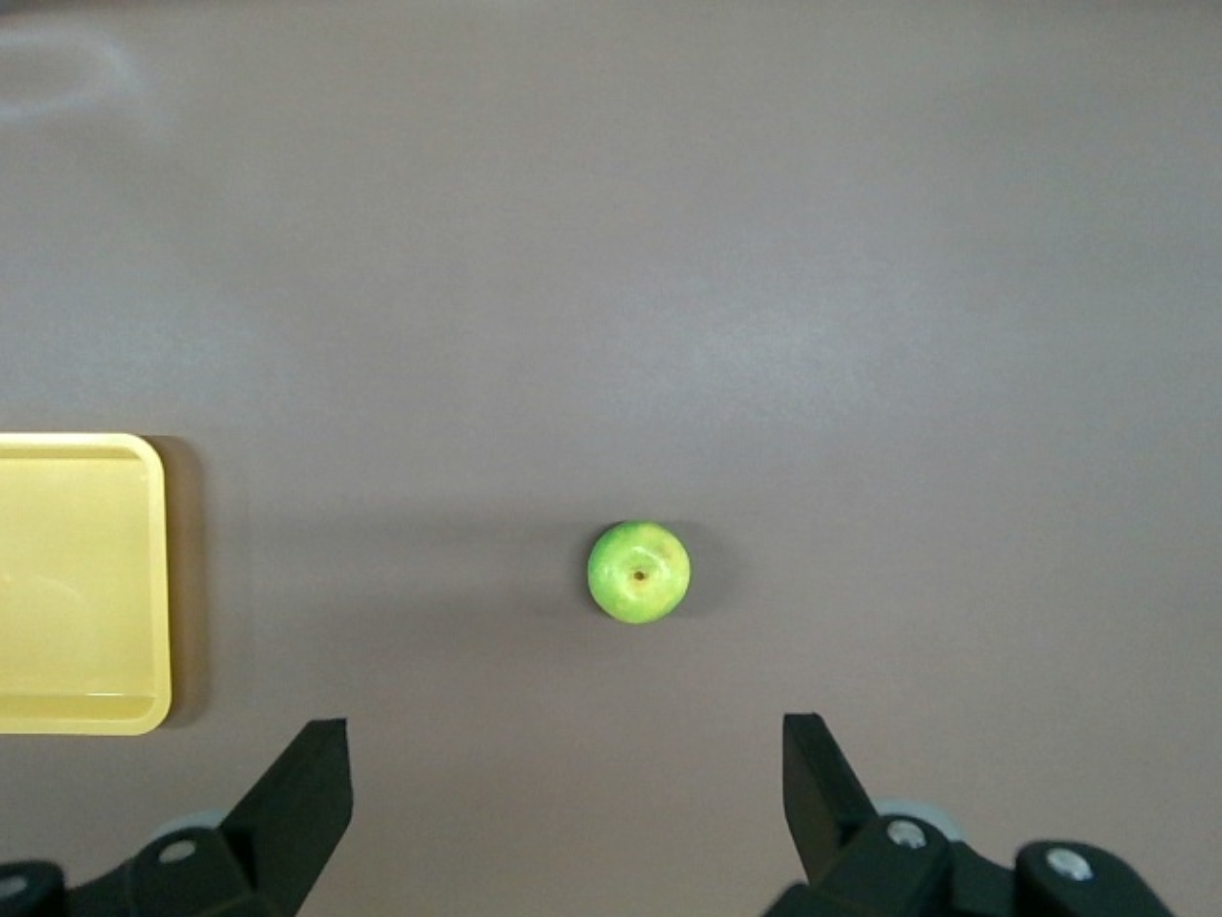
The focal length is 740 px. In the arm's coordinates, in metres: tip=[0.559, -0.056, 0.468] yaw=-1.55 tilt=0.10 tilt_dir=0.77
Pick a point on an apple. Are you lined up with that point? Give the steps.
Apple: pixel (638, 570)
Spot straight below the gripper: (636, 508)
Offset right in the picture ≈ 0.002 m
Offset up in the picture ≈ -0.041 m
Picture right, in the arm's axes = (cos(yaw), sin(yaw)) = (cos(-1.55), sin(-1.55)) = (0.021, -1.000)
Picture up, in the arm's axes = (-sin(yaw), cos(yaw)) = (1.000, 0.021)
Move = offset right * picture right + offset up * picture up = 0.002 * (0.021, -1.000) + (-0.041) * (1.000, 0.021) = (-0.041, -0.003) m
New position = tip + move = (0.559, -0.056) + (-0.041, -0.003) = (0.518, -0.059) m
Distance to move = sqrt((-0.041)^2 + (-0.003)^2) = 0.041 m
Lined up (within 0.02 m)? 0.041 >= 0.02, so no
